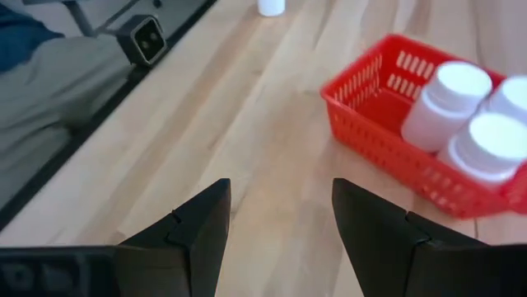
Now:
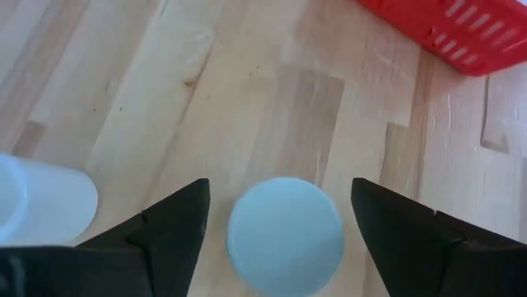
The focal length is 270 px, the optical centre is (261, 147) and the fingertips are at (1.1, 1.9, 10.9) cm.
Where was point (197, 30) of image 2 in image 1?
[241, 172]
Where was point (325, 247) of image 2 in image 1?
out of view
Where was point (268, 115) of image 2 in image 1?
[287, 242]
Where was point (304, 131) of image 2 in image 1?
[316, 259]
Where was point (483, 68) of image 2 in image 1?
[465, 213]
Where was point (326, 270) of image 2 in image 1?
out of view
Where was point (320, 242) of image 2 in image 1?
out of view
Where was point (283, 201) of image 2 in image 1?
out of view
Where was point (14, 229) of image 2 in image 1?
out of view
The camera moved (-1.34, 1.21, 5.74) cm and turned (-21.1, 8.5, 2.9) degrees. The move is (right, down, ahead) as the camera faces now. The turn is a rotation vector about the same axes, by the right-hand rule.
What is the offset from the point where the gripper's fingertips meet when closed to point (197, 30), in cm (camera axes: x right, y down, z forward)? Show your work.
In image 1: (241, 172)
Lens distortion: small
Corrected for the turn = (241, 172) rotated by (21.1, -8.5, -2.9) degrees = (197, 72)
Shift in y = 72 - 30 = 42 px
Pixels from centre = 72 - 147 = -75 px
Depth = (focal length * move down - pixels from centre * move ahead) / shift = (270 * 1.21 - (-75) * 5.74) / 42 = (326.7 - (-430.5)) / 42 = 757.2 / 42 = 18.0 cm
Right of the camera = (x - centre x) * depth / focal length = (197 - 261) * 18.0 / 270 = -4.3 cm
Down from the camera = (y - centre y) * depth / focal length = (30 - 147) * 18.0 / 270 = -7.8 cm
Offset = (right, down, depth) - fingertips = (-4.3, -7.8, 18.0) - (1.1, 1.9, 10.9) = (-5.4, -9.7, 7.1) cm
Between the fingers? no
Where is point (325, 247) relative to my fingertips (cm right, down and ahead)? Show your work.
In image 1: out of view, so can't triangulate
Depth ≈ 9.4 cm
Right of the camera = (x - centre x) * depth / focal length = (325 - 261) * 9.4 / 270 = 2.2 cm
Down from the camera = (y - centre y) * depth / focal length = (247 - 147) * 9.4 / 270 = 3.5 cm
Offset = (right, down, depth) - fingertips = (2.2, 3.5, 9.4) - (1.1, 1.9, 10.9) = (1.1, 1.6, -1.5) cm
Between the fingers? maybe
